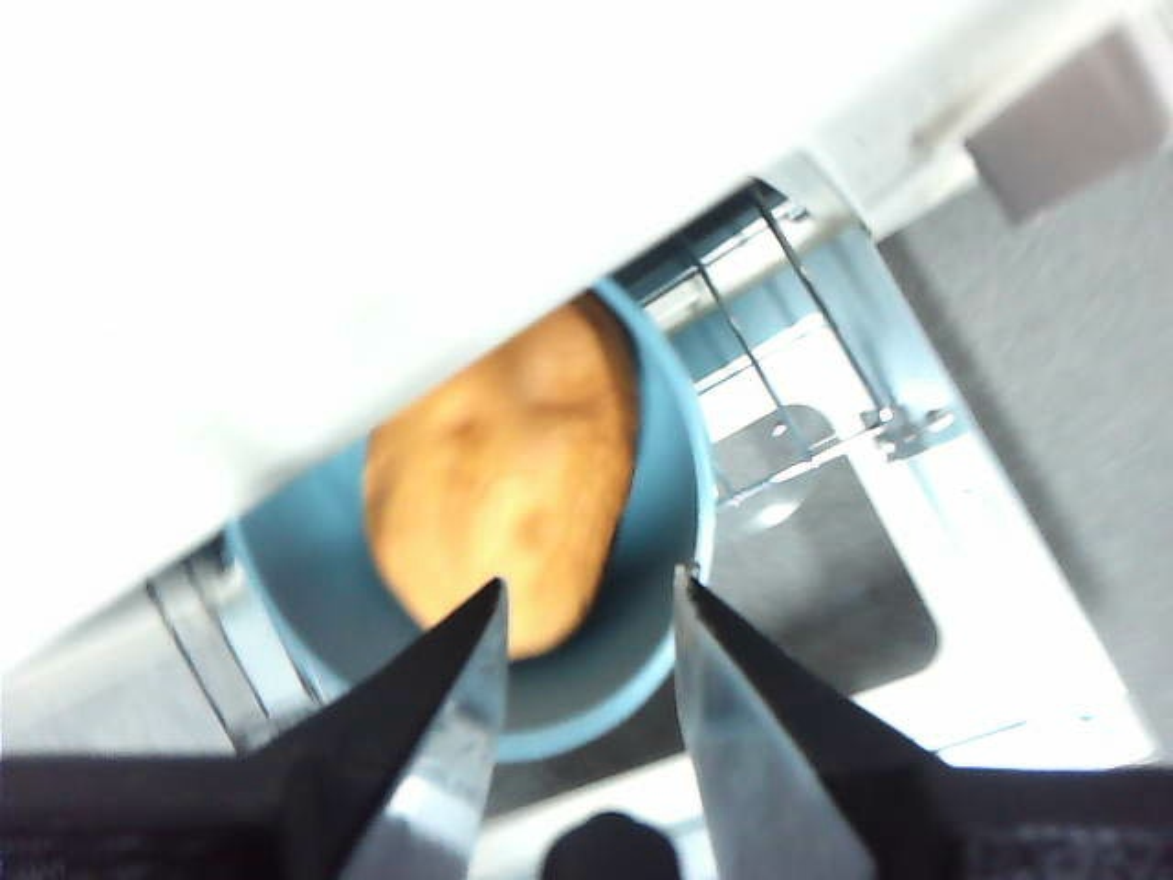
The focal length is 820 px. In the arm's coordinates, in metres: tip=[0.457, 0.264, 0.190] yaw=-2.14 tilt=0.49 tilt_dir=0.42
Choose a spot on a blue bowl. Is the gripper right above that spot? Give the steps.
Blue bowl: at (668, 479)
Where the gripper would land: (687, 539)
Offset right in the image: about -0.008 m
Offset up in the image: about 0.010 m
Image right, in the arm's axes = (cos(yaw), sin(yaw)) = (cos(-2.14), sin(-2.14)) = (-0.539, -0.842)
Image up, in the arm's axes = (-sin(yaw), cos(yaw)) = (0.842, -0.539)
Move = offset right * image right + offset up * image up = -0.008 * (-0.539, -0.842) + 0.010 * (0.842, -0.539) = (0.013, 0.001) m
Goal = tip + move = (0.457, 0.264) + (0.013, 0.001) = (0.470, 0.265) m
Distance to move = sqrt(0.013^2 + 0.001^2) = 0.013 m
Lined up (within 0.02 m)? 0.013 < 0.02, so yes
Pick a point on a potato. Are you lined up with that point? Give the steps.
Potato: at (504, 494)
Where the gripper would land: (687, 539)
Offset right in the image: about -0.033 m
Offset up in the image: about 0.010 m
Image right, in the arm's axes = (cos(yaw), sin(yaw)) = (cos(-2.14), sin(-2.14)) = (-0.539, -0.842)
Image up, in the arm's axes = (-sin(yaw), cos(yaw)) = (0.842, -0.539)
Move = offset right * image right + offset up * image up = -0.033 * (-0.539, -0.842) + 0.010 * (0.842, -0.539) = (0.026, 0.022) m
Goal = tip + move = (0.457, 0.264) + (0.026, 0.022) = (0.483, 0.286) m
Distance to move = sqrt(0.026^2 + 0.022^2) = 0.034 m
Lined up (within 0.02 m)? 0.034 >= 0.02, so no
